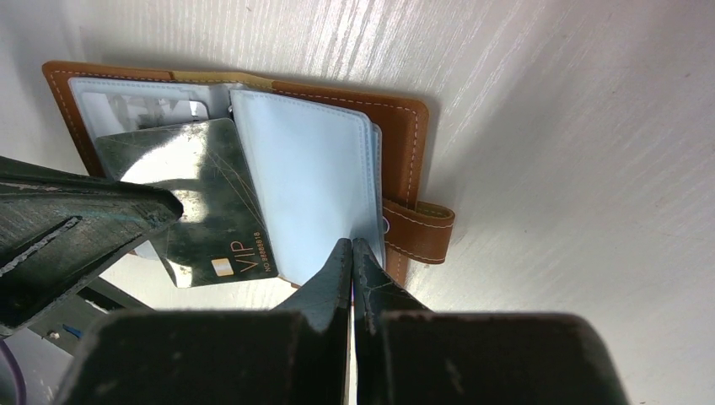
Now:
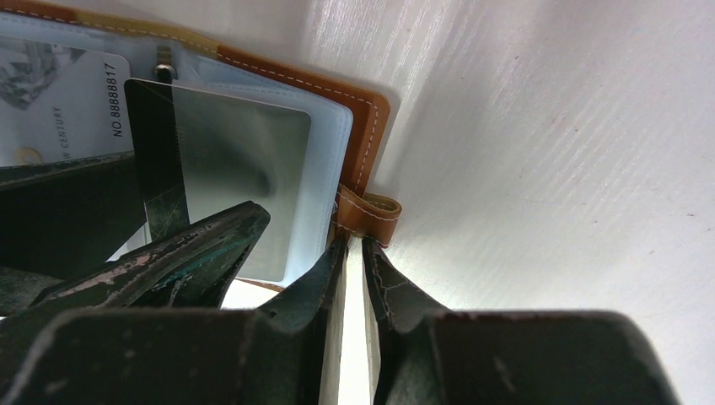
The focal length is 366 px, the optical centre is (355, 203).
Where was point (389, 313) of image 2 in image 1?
on the gripper
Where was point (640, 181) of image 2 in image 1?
out of view
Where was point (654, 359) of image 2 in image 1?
on the gripper
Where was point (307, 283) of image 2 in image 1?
on the gripper
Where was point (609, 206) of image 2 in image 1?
out of view
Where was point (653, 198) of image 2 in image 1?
out of view
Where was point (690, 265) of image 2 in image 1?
out of view
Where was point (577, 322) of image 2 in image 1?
on the gripper
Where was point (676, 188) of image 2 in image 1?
out of view
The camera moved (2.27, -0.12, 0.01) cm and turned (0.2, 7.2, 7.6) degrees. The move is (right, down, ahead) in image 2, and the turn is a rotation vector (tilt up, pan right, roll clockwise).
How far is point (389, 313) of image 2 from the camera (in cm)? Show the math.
In image 1: it moves with the camera, so can't triangulate
Depth ≈ 7.5 cm
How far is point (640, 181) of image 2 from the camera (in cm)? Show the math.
In image 1: out of view, so can't triangulate
Depth ≈ 11.7 cm
